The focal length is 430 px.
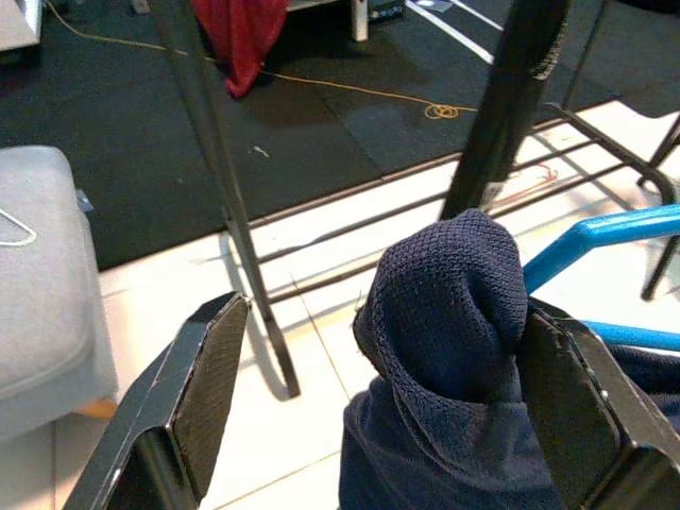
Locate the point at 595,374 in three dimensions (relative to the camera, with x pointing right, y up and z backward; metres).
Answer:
(0.046, -0.022, -0.075)

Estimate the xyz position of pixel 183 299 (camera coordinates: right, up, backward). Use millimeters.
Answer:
(-365, -113, -989)

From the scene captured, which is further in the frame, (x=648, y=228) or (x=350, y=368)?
(x=350, y=368)

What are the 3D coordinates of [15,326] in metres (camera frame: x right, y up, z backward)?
(-0.433, -0.102, -0.564)

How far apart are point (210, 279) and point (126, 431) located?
994 mm

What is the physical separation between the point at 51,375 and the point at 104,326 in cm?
11.9

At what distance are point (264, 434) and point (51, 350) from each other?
0.405 meters

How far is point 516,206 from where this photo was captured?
40.99 inches

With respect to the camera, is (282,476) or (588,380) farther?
(282,476)

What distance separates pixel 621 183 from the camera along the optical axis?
1.177m

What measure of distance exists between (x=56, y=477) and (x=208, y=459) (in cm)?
93.6

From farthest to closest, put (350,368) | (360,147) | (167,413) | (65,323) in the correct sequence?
(360,147) > (350,368) > (65,323) > (167,413)

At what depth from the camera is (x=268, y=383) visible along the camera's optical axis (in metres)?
0.866

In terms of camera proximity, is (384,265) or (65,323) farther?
(65,323)

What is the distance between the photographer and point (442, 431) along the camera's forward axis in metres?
0.098

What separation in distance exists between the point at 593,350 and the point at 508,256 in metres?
0.025

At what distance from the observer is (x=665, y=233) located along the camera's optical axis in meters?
0.102

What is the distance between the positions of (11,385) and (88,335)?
104 millimetres

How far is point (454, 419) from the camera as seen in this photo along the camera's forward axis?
9.6 centimetres

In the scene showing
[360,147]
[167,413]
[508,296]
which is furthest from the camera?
[360,147]

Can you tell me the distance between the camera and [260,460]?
0.778 m

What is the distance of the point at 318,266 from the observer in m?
1.022

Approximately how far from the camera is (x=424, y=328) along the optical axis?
3.72 inches
